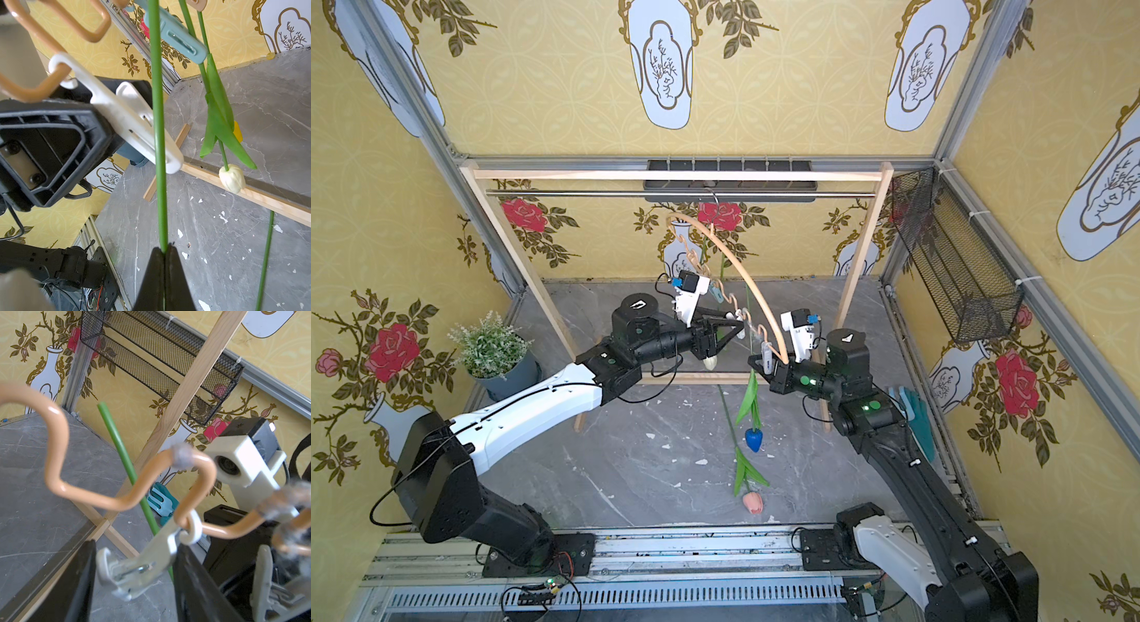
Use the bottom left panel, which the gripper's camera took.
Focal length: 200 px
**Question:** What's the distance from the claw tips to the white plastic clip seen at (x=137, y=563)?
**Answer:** 0.8 centimeters

